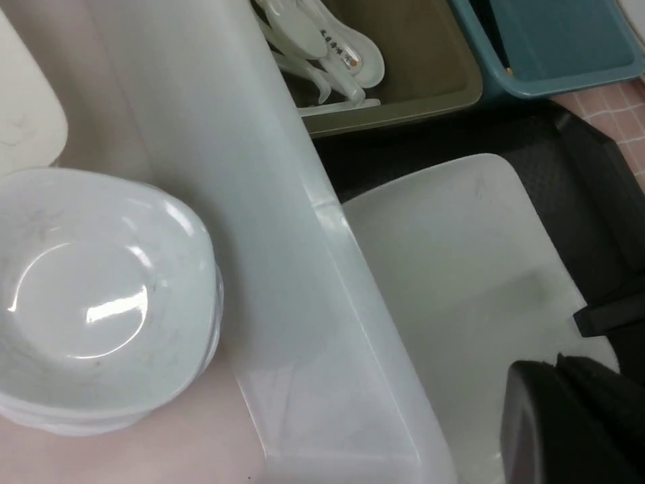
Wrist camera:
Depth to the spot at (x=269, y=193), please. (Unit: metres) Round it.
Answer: around 0.32m
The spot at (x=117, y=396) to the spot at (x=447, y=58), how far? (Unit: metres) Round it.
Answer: around 0.36m
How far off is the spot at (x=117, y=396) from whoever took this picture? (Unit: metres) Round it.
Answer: around 0.30m
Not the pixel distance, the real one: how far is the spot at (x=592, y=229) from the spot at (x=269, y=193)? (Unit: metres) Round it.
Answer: around 0.42m
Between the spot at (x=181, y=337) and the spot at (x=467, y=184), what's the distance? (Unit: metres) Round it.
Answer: around 0.32m
